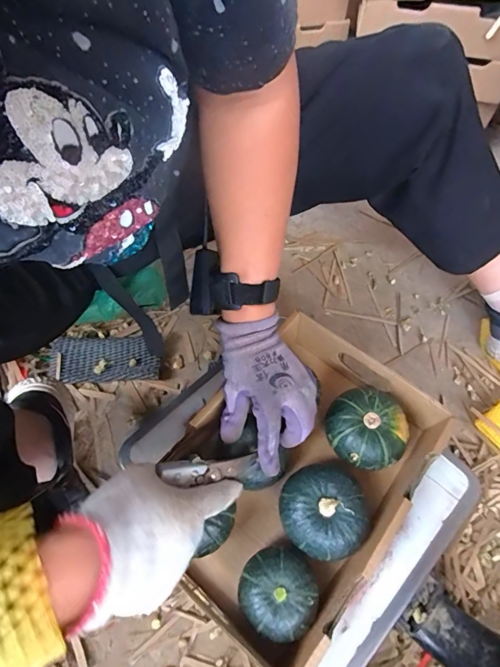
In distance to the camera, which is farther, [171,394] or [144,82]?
[171,394]

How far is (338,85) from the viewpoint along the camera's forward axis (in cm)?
39.3

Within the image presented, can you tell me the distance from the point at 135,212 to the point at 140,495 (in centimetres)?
19.7

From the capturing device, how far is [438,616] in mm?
403

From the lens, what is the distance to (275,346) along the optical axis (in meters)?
0.382

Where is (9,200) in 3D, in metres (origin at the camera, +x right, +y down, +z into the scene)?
(-0.108, -0.059, 0.174)

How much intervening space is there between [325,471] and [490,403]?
14.16 inches

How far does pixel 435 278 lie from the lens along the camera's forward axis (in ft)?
2.319

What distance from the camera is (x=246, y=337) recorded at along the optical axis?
0.374 meters

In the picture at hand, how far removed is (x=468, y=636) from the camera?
381 mm

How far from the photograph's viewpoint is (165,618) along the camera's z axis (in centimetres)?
43.5

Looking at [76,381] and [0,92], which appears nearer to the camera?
[0,92]

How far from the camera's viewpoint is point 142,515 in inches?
10.30

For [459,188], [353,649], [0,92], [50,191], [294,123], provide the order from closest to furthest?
[0,92]
[50,191]
[294,123]
[353,649]
[459,188]

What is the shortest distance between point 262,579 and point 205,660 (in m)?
0.177

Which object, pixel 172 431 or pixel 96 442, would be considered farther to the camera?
pixel 96 442

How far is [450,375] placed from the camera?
2.006 ft

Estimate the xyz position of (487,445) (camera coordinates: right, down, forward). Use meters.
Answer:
(0.343, 0.163, 0.543)

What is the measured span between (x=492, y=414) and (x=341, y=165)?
1.389 ft

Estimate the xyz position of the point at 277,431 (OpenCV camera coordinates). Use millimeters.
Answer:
(28, 98, 378)

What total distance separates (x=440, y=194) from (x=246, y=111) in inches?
10.83

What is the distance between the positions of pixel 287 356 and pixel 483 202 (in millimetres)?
305

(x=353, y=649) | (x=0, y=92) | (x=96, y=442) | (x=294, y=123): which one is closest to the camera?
(x=0, y=92)
